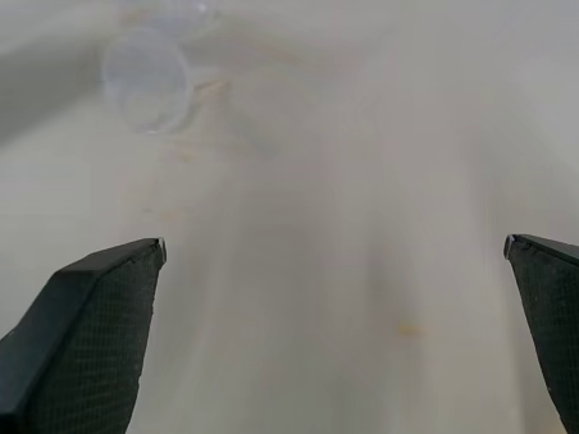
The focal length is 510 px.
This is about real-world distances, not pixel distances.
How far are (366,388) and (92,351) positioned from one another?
12.3 cm

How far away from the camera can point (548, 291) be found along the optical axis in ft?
0.276

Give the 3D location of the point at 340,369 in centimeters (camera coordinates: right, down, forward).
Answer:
(1.8, 5.4, 17.9)

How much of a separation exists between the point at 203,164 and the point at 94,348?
20.8 cm

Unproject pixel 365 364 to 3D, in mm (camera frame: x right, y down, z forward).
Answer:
(28, 53, 180)

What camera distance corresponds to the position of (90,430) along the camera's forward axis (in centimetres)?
6.9

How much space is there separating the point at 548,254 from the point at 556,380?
2.1cm

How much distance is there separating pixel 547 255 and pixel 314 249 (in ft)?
0.476

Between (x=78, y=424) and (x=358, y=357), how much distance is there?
130 millimetres

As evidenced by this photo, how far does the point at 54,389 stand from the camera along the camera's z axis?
0.200ft

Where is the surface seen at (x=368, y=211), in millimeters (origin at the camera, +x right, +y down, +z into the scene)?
(38, -2, 244)

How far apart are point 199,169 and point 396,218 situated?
4.15 inches

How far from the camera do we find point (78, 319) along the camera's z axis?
2.59 inches

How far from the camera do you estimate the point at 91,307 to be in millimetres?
69

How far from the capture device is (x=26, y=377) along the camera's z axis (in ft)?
0.192

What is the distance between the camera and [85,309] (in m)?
0.068

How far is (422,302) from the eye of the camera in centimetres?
20.1

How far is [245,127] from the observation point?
29.5 centimetres
